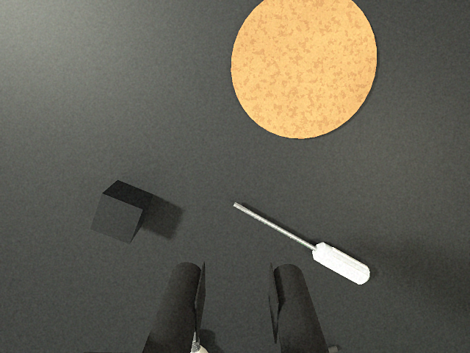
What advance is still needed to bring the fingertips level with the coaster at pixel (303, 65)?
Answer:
Looks like 12 centimetres.
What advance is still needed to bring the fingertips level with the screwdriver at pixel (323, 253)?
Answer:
Looks like 11 centimetres.
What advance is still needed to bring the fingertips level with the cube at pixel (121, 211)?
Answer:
Looks like 10 centimetres.
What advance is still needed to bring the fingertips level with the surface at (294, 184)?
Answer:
Looks like 13 centimetres.
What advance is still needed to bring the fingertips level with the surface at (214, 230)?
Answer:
Looks like 13 centimetres.
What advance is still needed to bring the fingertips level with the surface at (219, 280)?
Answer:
Looks like 13 centimetres.
